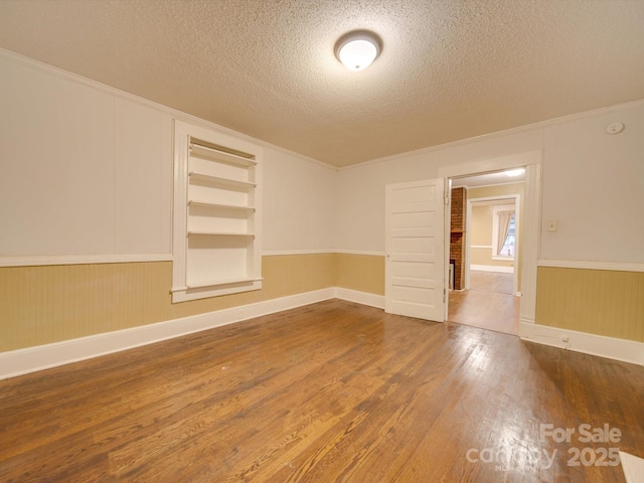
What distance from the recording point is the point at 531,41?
1.76 metres

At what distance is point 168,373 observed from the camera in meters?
2.13

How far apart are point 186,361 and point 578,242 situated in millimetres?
4196

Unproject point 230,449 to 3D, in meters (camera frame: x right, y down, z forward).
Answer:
(-0.50, 1.13, 1.39)

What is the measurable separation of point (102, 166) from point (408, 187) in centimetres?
373

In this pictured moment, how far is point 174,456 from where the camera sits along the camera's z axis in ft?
4.37

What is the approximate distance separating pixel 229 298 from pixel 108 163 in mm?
1974

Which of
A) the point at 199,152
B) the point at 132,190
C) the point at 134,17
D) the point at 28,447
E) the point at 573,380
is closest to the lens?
the point at 28,447

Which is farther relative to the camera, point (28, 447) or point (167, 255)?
point (167, 255)

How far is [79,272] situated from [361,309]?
3.54 meters

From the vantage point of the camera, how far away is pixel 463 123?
118 inches

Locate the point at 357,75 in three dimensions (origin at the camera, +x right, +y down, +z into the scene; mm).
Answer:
(306, -1420, 2184)

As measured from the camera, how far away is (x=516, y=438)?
1.50m

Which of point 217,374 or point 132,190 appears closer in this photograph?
point 217,374

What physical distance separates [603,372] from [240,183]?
424cm

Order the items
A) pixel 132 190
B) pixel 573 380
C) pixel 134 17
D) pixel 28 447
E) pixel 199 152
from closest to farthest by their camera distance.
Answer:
pixel 28 447 < pixel 134 17 < pixel 573 380 < pixel 132 190 < pixel 199 152

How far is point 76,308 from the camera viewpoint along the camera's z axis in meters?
2.31

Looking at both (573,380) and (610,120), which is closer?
(573,380)

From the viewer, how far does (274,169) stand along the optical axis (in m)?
3.92

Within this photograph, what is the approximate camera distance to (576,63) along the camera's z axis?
6.45 feet

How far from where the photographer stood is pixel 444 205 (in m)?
3.64

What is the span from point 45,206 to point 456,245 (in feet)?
22.2

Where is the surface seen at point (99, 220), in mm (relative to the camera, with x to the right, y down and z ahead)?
(-2111, -195, 2410)
